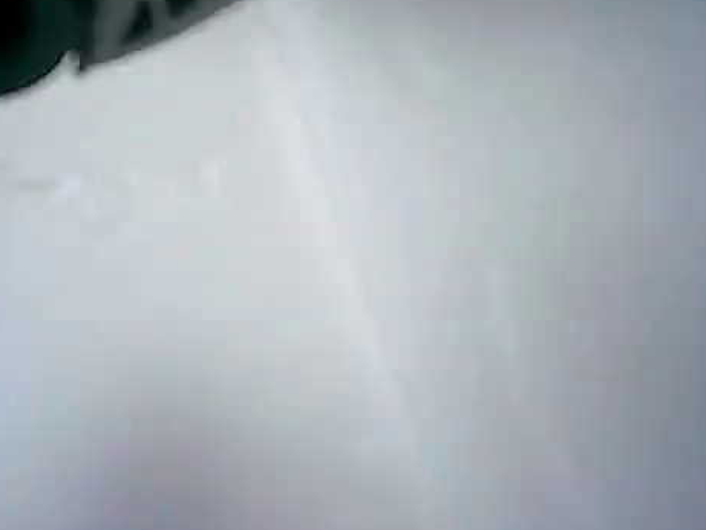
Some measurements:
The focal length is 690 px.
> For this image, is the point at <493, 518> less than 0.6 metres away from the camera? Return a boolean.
True
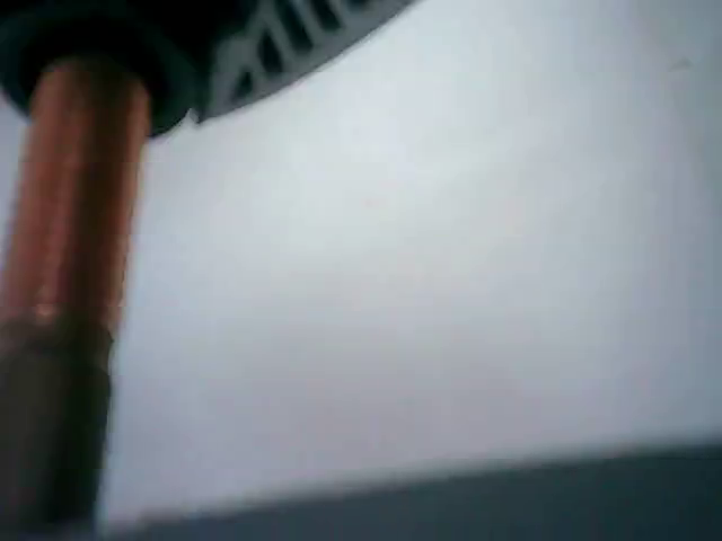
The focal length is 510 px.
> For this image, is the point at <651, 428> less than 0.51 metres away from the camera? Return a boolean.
True
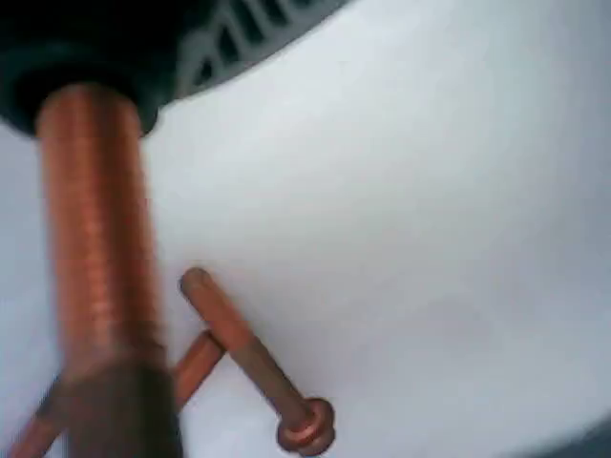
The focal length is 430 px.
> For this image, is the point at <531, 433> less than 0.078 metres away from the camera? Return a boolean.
False
